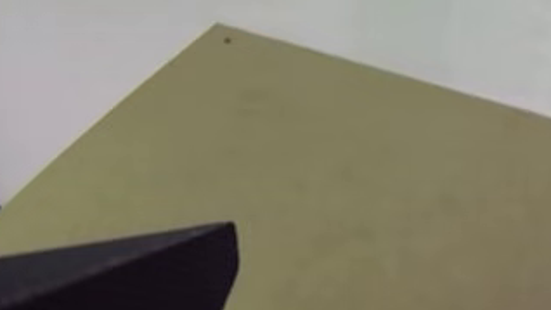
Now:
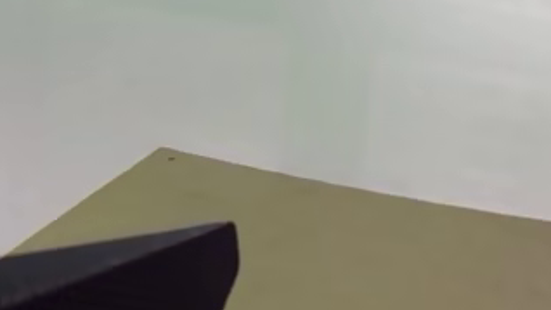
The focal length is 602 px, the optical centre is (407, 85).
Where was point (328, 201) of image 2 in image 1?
[409, 106]
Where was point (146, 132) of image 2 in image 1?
[201, 5]
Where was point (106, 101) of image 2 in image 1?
out of view
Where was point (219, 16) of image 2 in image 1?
out of view
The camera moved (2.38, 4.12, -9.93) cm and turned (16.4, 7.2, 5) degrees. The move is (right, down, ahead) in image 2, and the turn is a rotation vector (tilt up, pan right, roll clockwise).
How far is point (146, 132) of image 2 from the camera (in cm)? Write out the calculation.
Same point in image 1: (201, 5)
Lens distortion: too large to triangulate
Depth by eye ~ 58.5 cm
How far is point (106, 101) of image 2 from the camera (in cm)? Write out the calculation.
Same point in image 1: out of view, so can't triangulate
Depth by eye ~ 58.1 cm
